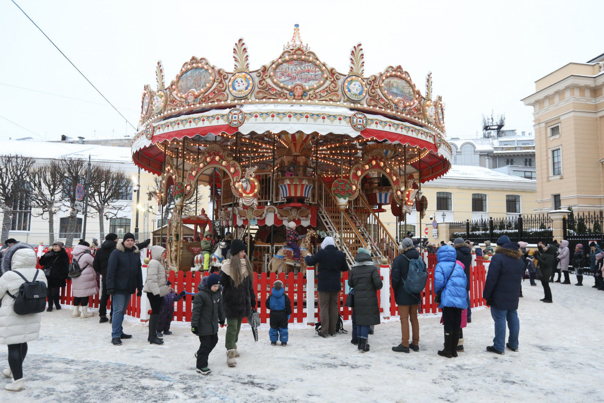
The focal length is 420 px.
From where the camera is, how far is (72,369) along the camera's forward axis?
5224 mm

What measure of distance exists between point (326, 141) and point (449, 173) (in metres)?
23.7

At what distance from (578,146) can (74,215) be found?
106ft

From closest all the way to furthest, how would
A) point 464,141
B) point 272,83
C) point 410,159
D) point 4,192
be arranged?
point 272,83 < point 410,159 < point 4,192 < point 464,141

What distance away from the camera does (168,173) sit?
12.9m

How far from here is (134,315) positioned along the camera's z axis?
8.52 m

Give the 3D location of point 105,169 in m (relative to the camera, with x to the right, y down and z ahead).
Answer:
(-13.97, -2.27, 30.12)

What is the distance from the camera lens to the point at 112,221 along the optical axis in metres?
33.8

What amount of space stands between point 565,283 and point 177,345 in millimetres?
14336

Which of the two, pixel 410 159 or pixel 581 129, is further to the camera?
pixel 581 129

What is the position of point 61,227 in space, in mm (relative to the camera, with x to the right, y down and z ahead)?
(-18549, 2040, 32679)

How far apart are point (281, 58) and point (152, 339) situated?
255 inches

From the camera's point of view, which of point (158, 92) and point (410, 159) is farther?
point (410, 159)

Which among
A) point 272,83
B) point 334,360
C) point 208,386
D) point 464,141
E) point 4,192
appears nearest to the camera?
point 208,386

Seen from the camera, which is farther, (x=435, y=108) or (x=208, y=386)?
(x=435, y=108)

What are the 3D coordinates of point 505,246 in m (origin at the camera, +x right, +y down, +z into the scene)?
(3.07, 0.69, 6.26)

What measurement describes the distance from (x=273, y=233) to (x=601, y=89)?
25695 mm

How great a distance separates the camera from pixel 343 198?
11.3 meters

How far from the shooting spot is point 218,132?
9.30 metres

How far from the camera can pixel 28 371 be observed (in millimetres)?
5091

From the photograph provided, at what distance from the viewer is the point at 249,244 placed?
41.0 feet

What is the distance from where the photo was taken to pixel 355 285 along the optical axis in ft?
20.9

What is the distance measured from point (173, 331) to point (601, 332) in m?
7.59
